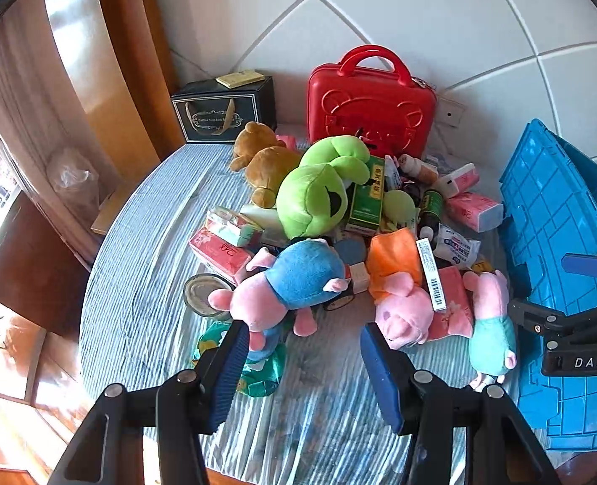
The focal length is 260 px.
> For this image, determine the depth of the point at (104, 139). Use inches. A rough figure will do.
About 29 in.
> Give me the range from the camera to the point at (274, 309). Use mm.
About 341 mm.
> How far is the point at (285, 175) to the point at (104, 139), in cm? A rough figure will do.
About 82 cm.
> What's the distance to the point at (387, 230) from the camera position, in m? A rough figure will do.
About 0.44 m.
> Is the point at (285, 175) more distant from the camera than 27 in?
Nope.
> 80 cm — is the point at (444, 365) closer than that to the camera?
Yep.
